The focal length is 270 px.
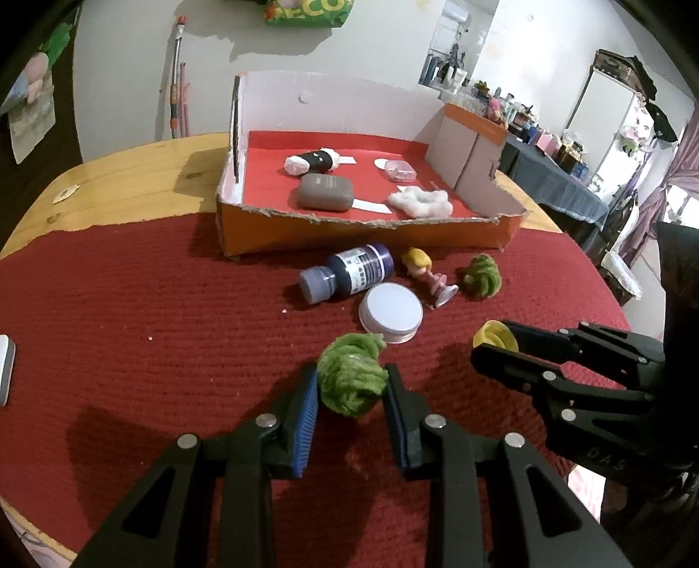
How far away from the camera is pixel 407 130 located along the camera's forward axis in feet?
1.038

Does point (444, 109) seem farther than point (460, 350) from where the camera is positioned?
Yes

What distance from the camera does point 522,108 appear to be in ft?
3.161

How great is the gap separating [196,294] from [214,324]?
0.028 m

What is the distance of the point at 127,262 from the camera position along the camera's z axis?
6.00 inches

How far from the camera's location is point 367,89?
261 millimetres

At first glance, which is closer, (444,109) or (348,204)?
(348,204)

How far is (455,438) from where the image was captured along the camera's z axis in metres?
0.068

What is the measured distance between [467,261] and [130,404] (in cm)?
27.6

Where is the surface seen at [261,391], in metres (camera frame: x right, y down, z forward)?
(-0.045, 0.046, 0.126)

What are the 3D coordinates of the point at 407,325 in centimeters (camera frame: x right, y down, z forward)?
(3.4, 1.4, 15.5)

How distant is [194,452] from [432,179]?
0.370 metres

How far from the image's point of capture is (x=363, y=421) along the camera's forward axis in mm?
127

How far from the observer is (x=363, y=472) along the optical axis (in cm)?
11.1

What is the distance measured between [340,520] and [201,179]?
0.323m

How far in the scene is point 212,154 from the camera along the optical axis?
283mm

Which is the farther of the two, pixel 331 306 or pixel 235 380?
pixel 331 306
